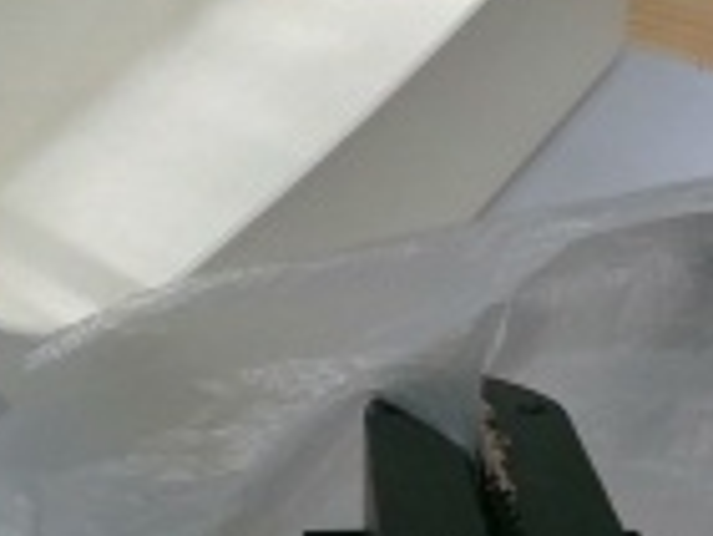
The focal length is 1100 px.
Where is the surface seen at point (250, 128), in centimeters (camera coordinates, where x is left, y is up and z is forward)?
(4.2, 5.4, 44.0)

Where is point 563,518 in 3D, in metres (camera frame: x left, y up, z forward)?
(-0.015, -0.019, 0.081)

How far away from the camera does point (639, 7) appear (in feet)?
1.532

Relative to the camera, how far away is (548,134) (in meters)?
0.404

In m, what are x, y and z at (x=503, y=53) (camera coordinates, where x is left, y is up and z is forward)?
(-0.044, 0.064, 0.337)

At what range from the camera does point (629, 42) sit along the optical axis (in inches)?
16.81

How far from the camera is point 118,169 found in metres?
0.439

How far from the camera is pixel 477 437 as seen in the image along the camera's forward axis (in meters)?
0.103

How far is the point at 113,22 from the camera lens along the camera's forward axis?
0.467 meters

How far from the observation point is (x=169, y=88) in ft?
1.532

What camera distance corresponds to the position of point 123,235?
1.354 ft

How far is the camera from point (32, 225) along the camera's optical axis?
0.427 metres

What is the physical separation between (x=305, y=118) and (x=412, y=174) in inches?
4.78

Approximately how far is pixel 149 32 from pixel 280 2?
0.193ft
